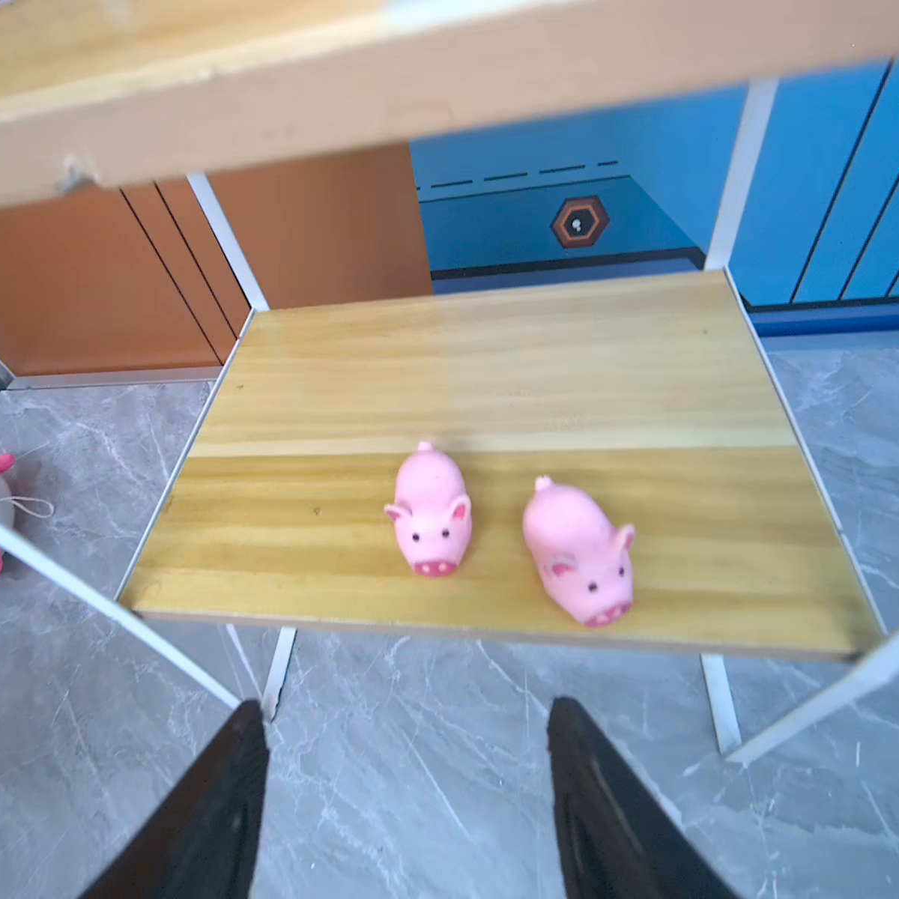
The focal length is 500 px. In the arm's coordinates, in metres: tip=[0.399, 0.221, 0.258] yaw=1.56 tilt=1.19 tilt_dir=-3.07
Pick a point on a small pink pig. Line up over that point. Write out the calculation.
Small pink pig: pixel (431, 507)
Spot straight below the gripper: (502, 850)
Offset right in the picture ≈ -0.004 m
Offset up in the picture ≈ 0.084 m
Picture right, in the arm's axes = (cos(yaw), sin(yaw)) = (cos(1.56), sin(1.56)) = (0.011, 1.000)
Picture up, in the arm's axes = (-sin(yaw), cos(yaw)) = (-1.000, 0.011)
Move = offset right × picture right + offset up × picture up = -0.004 × (0.011, 1.000) + 0.084 × (-1.000, 0.011) = (-0.084, -0.003) m
Goal = tip + move = (0.399, 0.221) + (-0.084, -0.003) = (0.315, 0.218) m
Length of the move = √((-0.084)² + (-0.003)²) = 0.084 m
Lined up before the move (within 0.02 m)? 0.084 ≥ 0.02, so no
